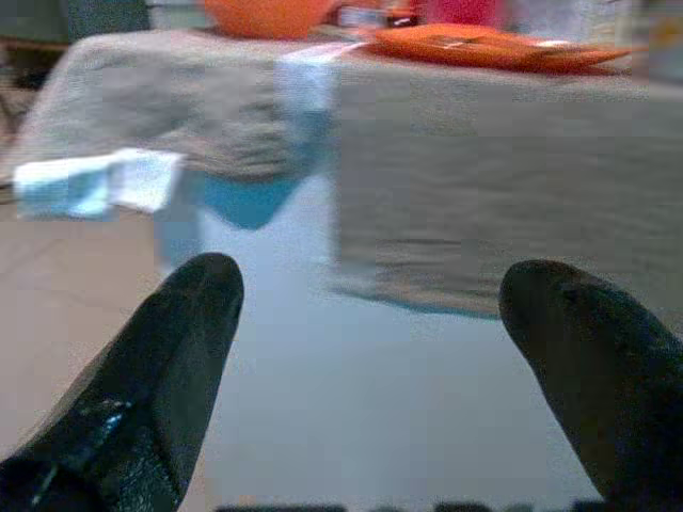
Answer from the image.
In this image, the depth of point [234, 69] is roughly 343 millimetres.
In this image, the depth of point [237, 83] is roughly 346 millimetres.
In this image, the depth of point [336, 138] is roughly 341 millimetres.
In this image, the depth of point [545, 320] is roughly 88 millimetres.
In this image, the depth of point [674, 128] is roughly 276 millimetres.
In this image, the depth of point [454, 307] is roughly 398 millimetres.
